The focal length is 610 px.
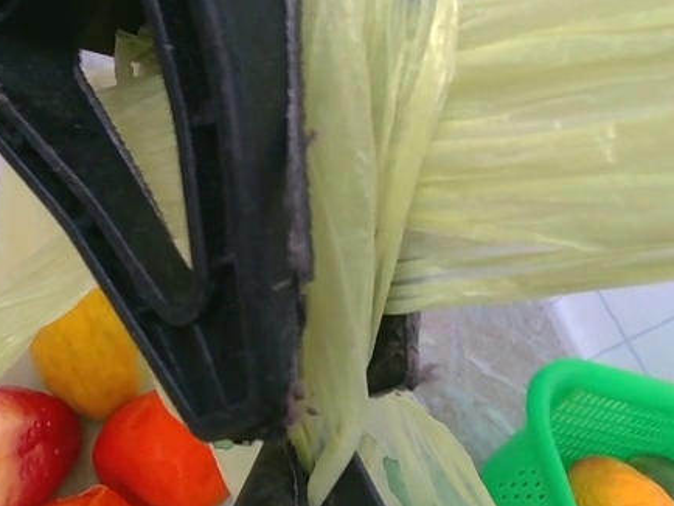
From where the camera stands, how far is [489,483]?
0.428 m

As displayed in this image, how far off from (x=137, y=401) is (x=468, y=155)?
26.8cm

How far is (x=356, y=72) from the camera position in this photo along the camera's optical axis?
0.077 metres

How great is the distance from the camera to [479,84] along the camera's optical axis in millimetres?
89

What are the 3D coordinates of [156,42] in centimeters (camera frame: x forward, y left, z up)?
(5.8, 1.8, 2.1)

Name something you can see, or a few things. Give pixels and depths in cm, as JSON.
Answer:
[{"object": "basket", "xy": [522, 471], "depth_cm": 39.4}, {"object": "plastic bag", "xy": [375, 129], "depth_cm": 8.0}]

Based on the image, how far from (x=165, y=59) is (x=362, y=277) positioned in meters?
0.037

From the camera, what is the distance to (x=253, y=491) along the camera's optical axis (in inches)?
2.71

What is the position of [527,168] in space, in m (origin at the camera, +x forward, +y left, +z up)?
(0.086, -0.026, 0.012)

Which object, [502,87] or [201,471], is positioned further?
[201,471]

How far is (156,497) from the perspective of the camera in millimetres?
274

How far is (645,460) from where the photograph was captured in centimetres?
49.2

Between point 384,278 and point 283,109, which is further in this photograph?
point 384,278

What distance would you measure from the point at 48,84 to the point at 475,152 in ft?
0.201

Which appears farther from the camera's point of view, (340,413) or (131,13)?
(131,13)

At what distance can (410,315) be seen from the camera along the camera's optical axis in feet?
0.276

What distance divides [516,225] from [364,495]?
1.63 inches

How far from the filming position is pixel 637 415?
18.29 inches
